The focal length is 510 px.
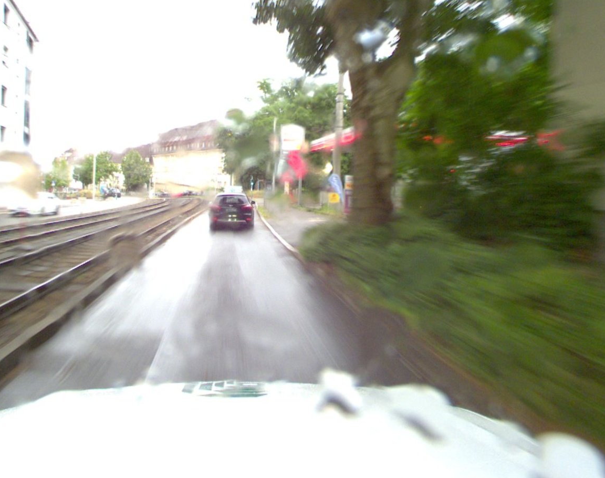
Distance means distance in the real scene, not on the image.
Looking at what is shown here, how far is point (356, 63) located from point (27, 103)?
149 ft

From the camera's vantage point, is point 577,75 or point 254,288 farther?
point 577,75

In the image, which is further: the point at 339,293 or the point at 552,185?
the point at 552,185

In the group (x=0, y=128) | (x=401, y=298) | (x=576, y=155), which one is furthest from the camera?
(x=0, y=128)

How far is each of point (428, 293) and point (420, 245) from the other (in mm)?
1978

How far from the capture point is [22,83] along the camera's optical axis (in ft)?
135

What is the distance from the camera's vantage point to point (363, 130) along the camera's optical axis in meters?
9.07

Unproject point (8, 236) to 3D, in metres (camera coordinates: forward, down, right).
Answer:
(15.30, -0.04, -9.62)

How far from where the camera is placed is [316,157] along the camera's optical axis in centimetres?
6081

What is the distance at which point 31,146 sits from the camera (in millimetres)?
46743

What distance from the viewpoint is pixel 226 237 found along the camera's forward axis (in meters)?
16.4

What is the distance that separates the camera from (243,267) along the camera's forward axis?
1000 cm

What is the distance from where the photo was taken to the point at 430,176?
15278mm

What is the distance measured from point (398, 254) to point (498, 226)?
7569 mm

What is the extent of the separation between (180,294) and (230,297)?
31.5 inches

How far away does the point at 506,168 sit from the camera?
1184 centimetres

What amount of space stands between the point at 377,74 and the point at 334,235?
9.91ft

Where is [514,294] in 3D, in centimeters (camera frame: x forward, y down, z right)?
(485, 44, 176)

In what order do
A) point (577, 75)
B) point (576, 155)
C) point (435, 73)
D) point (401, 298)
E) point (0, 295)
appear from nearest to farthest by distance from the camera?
point (401, 298) < point (0, 295) < point (576, 155) < point (577, 75) < point (435, 73)

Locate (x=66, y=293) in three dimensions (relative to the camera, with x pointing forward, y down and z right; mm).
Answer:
(7312, 823, -3600)

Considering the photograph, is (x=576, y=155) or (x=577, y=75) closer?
(x=576, y=155)

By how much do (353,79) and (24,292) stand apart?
6.45 m

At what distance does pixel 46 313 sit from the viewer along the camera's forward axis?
5.93 meters
